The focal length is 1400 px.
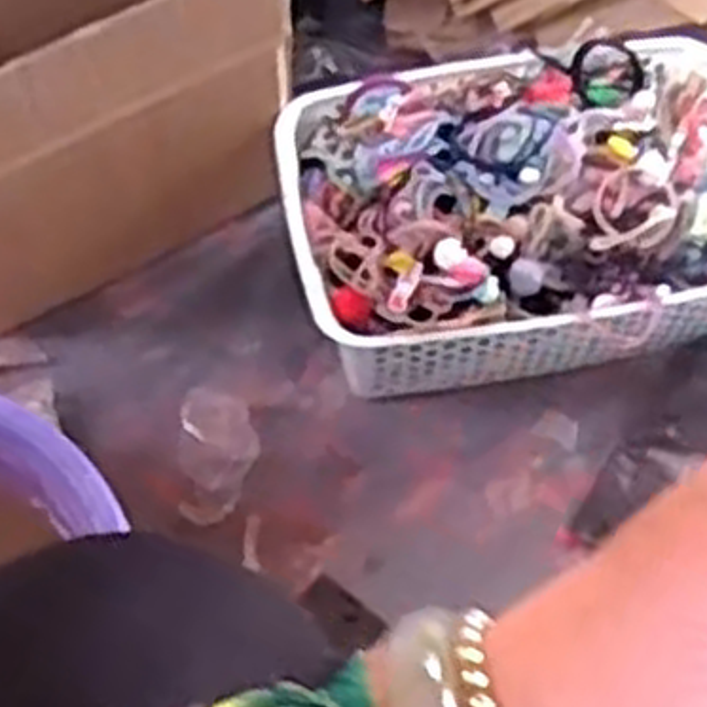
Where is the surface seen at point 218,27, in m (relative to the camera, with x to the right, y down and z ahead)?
(-0.075, -0.182, 0.796)

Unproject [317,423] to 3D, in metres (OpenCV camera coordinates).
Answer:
(-0.023, 0.045, 0.892)

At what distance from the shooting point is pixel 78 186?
2.752 feet

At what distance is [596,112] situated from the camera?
84.5 cm

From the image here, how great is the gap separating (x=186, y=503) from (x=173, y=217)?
0.194m

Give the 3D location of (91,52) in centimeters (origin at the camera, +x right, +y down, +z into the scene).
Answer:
(-13.6, -15.7, 74.8)

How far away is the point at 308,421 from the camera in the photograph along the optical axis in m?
0.893

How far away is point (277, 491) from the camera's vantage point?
859 mm

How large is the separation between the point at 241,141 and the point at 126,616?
539 millimetres

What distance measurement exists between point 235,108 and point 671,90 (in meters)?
0.282

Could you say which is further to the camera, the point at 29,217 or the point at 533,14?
the point at 533,14

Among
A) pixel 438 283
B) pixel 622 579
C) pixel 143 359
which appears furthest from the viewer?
pixel 143 359

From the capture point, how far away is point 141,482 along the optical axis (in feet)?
2.874

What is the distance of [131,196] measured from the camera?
88.2 centimetres

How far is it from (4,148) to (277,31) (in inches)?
6.80

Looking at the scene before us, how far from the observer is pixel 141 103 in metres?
0.811

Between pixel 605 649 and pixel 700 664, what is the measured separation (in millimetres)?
17

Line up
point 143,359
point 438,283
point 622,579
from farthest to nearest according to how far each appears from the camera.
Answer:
point 143,359, point 438,283, point 622,579

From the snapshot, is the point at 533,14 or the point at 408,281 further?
the point at 533,14

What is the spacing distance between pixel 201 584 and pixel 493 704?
16.4cm

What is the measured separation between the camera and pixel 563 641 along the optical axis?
258 mm

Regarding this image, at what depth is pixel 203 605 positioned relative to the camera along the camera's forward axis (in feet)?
1.323

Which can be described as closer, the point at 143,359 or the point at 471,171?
the point at 471,171
